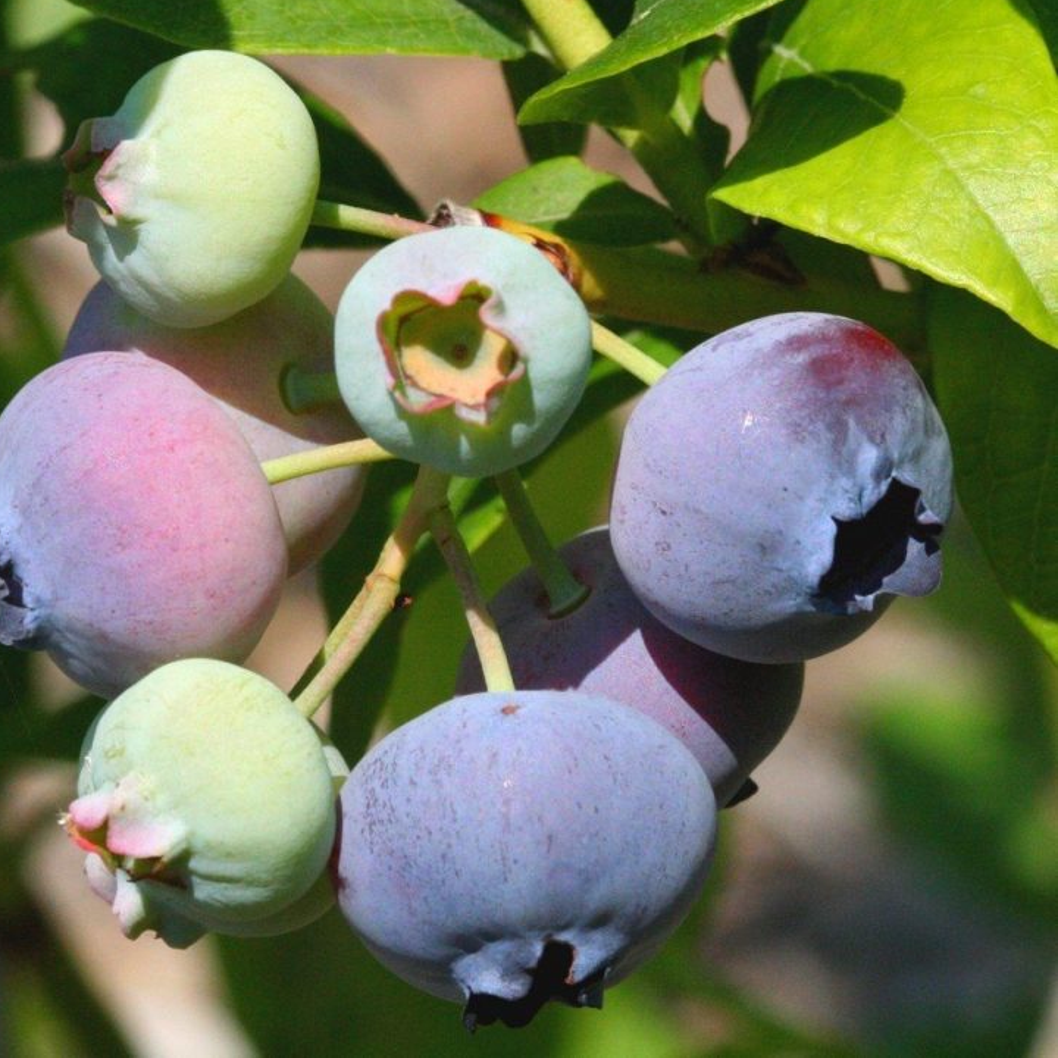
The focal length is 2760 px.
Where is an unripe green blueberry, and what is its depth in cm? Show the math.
Pixel: (204, 805)
Edges: (166, 664), (237, 932)
Apparent size = √((237 − 166)² + (932 − 664)²) = 277 px
Actual size ≈ 1.0 cm
Distance from the camera = focal length × actual size / apparent size = 2760 × 1.0 / 277 = 10.0 cm
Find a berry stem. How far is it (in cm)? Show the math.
Pixel: (371, 597)
Edges: (303, 711), (441, 473)
Apparent size = √((441 − 303)² + (711 − 473)²) = 275 px
Actual size ≈ 1.1 cm
Distance from the camera = focal length × actual size / apparent size = 2760 × 1.1 / 275 = 11.0 cm
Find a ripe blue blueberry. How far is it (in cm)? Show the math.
Pixel: (523, 850)
Edges: (341, 891), (714, 805)
Apparent size = √((714 − 341)² + (891 − 805)²) = 383 px
Actual size ≈ 1.4 cm
Distance from the camera = focal length × actual size / apparent size = 2760 × 1.4 / 383 = 10.1 cm
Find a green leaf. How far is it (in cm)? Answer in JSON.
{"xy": [579, 204], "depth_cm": 13.3}
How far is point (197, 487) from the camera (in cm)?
10.8
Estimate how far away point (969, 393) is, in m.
0.12
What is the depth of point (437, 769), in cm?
10.4
